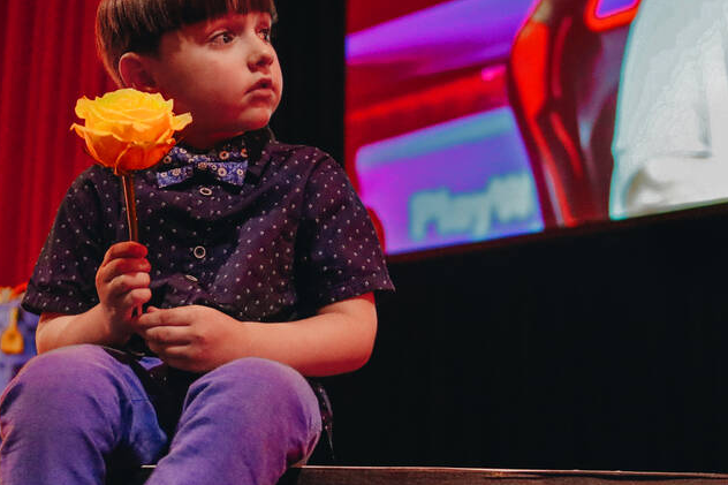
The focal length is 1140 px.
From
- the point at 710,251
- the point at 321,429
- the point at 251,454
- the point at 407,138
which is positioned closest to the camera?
the point at 251,454

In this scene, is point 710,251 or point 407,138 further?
point 407,138

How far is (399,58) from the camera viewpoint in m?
2.88

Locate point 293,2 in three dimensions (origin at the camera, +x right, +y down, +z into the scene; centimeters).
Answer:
(-19, -66, 312)

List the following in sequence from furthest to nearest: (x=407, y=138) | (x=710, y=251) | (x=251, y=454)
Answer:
(x=407, y=138) → (x=710, y=251) → (x=251, y=454)

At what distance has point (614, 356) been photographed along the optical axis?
2436mm

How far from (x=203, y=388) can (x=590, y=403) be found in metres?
1.60

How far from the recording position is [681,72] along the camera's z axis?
2320 millimetres

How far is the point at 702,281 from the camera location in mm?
2333

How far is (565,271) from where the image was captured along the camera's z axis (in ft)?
8.20

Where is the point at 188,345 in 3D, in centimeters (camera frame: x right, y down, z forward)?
(-16, 9, 104)

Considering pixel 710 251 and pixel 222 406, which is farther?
pixel 710 251

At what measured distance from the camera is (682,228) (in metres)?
2.32

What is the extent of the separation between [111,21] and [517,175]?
1.40 m

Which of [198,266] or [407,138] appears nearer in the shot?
[198,266]

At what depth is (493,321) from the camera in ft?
8.57

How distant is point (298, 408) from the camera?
39.6 inches

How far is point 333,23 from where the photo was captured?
3077 millimetres

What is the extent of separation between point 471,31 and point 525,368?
80cm

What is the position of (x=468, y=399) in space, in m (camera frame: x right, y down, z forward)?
(0.24, 0.36, 2.63)

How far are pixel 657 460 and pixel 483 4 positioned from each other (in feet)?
3.63

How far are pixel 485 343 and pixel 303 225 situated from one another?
57.0 inches

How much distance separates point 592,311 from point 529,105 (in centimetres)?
47
